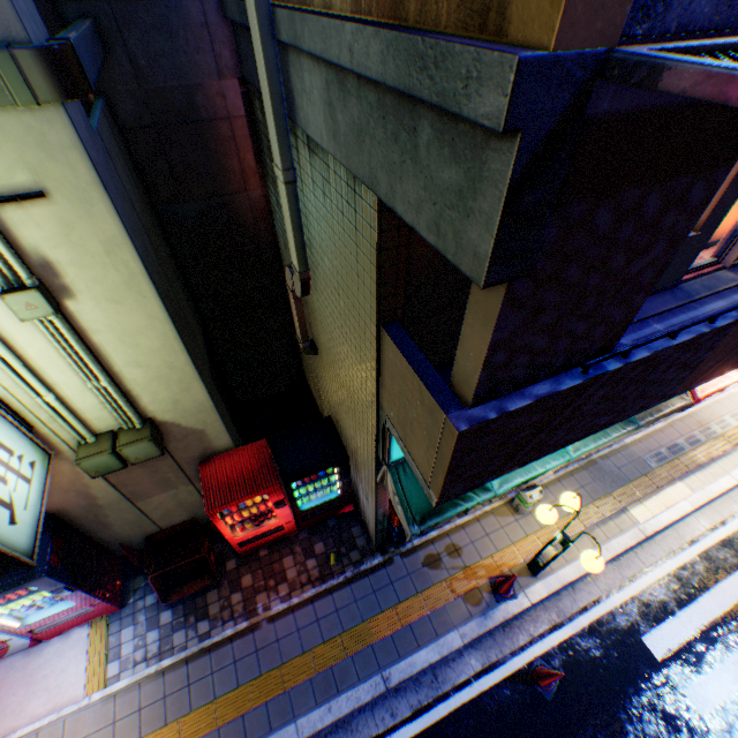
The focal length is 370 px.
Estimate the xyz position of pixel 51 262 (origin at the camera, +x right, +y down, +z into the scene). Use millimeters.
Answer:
(-2894, -972, 3361)

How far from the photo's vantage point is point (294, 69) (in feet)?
9.66

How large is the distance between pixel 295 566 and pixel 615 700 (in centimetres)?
545

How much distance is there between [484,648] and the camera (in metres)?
6.10

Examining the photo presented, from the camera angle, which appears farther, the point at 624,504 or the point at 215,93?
the point at 624,504

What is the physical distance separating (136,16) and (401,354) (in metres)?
5.13

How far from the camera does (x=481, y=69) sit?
112 centimetres

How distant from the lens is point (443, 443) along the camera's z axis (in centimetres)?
266

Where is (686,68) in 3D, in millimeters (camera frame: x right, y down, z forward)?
(808, -764, 938)

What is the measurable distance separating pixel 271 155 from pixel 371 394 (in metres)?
3.59

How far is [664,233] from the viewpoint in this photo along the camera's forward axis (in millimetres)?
2039

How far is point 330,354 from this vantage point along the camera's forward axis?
5.38 m

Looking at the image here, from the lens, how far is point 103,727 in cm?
536

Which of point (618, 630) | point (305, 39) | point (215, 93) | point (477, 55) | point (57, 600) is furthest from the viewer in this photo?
point (618, 630)

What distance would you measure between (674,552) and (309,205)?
895cm

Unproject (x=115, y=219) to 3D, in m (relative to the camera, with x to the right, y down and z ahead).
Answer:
(-2.29, -1.35, 3.34)

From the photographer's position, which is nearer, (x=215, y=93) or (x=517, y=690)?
(x=215, y=93)

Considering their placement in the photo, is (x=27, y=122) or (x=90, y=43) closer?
(x=27, y=122)

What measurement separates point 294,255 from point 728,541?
31.7 feet

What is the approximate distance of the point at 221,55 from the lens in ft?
15.7

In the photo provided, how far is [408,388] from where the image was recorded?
296 cm

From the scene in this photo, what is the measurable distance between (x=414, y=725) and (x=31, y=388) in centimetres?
688

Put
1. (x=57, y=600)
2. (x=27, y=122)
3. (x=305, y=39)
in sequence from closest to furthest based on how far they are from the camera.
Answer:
1. (x=305, y=39)
2. (x=27, y=122)
3. (x=57, y=600)
